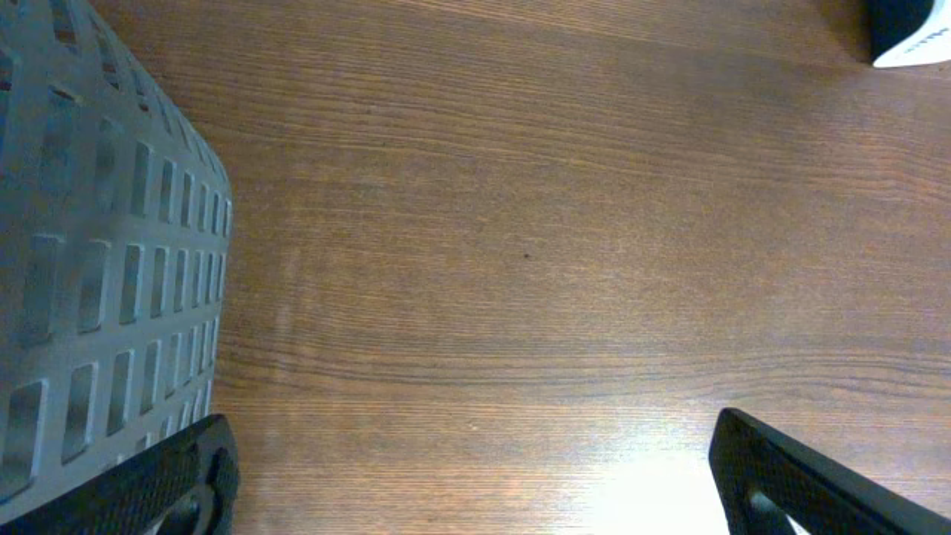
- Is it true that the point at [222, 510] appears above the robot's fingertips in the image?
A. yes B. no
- B
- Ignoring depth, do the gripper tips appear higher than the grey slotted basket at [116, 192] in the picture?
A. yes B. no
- B
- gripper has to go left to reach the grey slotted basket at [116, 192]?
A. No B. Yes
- B
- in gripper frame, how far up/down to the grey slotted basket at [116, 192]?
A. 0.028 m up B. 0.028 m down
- A
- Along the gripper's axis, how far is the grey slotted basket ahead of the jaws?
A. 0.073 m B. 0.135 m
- A
